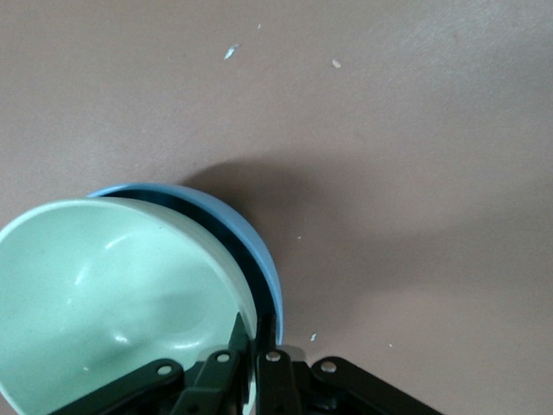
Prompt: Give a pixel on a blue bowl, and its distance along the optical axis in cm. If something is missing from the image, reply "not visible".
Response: (251, 251), 16.3 cm

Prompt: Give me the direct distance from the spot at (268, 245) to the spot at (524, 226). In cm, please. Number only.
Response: 14.2

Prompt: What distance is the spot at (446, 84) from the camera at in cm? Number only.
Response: 16.7

